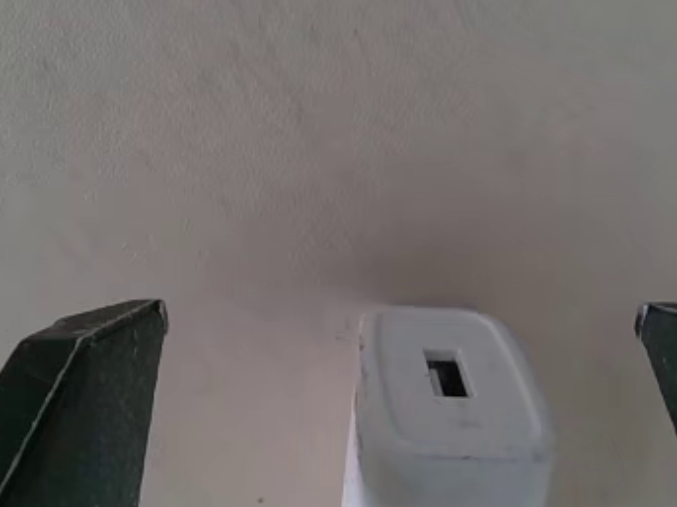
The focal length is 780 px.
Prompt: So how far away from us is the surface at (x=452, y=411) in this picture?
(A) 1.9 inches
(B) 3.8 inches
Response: B

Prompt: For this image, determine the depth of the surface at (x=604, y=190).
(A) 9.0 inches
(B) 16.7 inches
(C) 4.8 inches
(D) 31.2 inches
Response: C

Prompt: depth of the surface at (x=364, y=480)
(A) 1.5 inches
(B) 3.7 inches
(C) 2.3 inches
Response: B

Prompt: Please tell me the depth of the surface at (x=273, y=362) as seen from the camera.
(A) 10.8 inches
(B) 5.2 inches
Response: B

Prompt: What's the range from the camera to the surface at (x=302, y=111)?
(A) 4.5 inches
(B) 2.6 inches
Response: A

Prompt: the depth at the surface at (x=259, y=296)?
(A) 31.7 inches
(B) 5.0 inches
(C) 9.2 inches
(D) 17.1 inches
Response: B

